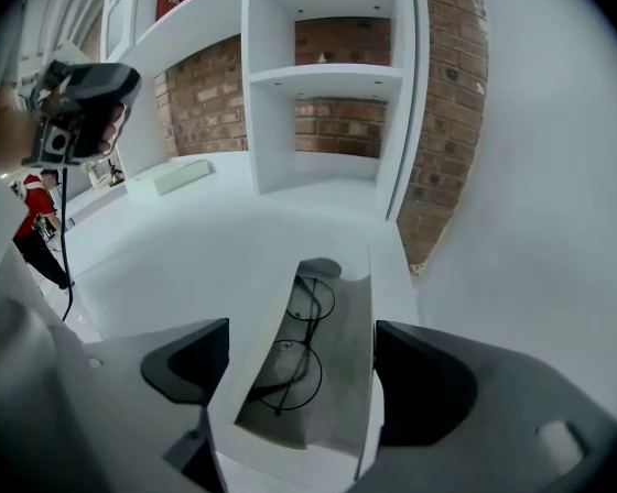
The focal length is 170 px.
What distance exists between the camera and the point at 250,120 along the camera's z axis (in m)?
0.256

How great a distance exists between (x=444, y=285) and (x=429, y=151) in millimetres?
472

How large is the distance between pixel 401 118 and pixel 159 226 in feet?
1.593

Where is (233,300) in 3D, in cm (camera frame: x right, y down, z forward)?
(-8.2, 6.0, 16.7)

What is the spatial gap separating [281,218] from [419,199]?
533mm

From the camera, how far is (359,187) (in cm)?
41.7

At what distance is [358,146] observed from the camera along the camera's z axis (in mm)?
491

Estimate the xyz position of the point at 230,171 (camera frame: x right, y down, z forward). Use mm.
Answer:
(-296, -288, 564)

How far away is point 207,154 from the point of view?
0.553m

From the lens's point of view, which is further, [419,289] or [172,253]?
[419,289]

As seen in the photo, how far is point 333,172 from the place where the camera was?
49.6cm

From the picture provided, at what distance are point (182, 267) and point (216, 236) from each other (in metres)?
0.077

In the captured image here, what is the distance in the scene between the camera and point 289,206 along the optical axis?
0.329m

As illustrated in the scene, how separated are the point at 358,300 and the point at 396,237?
0.153 m

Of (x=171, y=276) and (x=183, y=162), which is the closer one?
(x=171, y=276)

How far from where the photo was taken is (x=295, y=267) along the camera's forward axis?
0.205 metres

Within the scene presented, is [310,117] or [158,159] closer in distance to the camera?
[310,117]

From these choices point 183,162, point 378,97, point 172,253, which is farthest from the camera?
point 183,162

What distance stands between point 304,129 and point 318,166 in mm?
154

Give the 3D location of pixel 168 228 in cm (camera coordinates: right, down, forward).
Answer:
(-27.8, -3.4, 26.8)

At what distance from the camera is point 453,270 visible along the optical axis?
473 mm

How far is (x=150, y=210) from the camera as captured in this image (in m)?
0.328

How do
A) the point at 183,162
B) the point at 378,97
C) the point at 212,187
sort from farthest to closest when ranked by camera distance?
the point at 183,162 → the point at 212,187 → the point at 378,97
